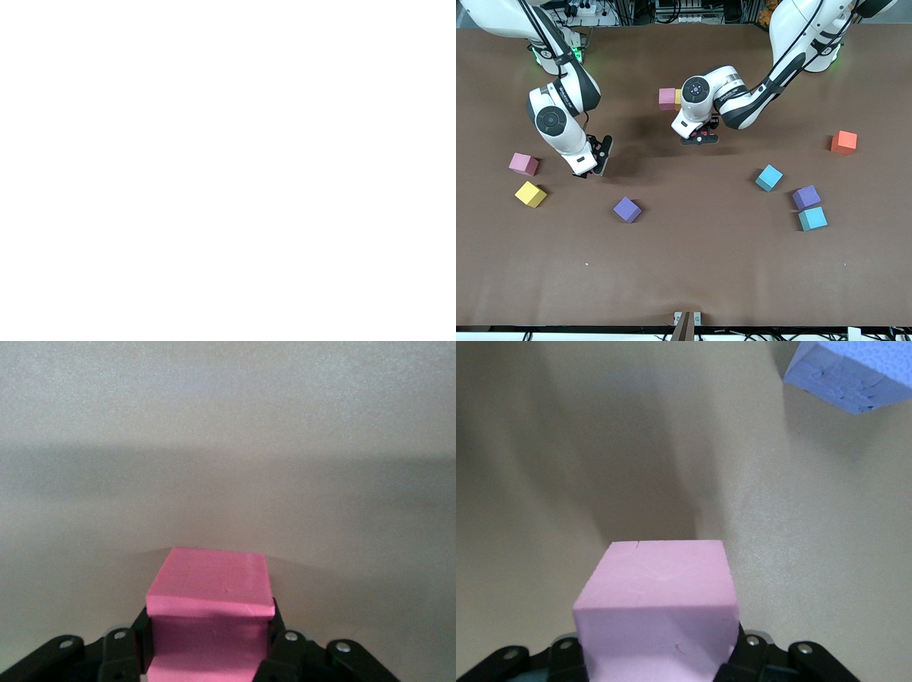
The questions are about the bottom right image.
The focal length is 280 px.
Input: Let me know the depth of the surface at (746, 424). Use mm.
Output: 201 mm
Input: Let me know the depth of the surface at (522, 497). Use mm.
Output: 222 mm
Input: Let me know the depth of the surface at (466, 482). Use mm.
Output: 222 mm
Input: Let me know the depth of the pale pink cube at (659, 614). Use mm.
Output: 106 mm
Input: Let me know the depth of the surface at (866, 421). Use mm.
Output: 196 mm
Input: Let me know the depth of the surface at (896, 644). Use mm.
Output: 227 mm
